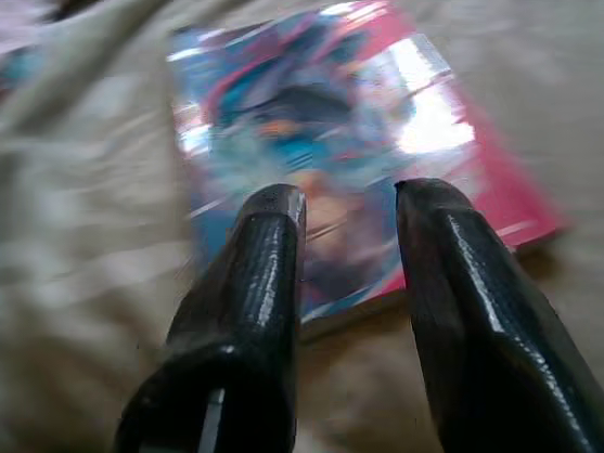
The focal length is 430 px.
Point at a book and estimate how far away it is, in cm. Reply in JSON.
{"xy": [333, 101], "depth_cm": 24.5}
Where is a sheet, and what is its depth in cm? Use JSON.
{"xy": [562, 29], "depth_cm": 26.9}
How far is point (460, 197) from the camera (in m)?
0.087
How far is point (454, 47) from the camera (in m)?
0.270
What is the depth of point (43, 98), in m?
0.265
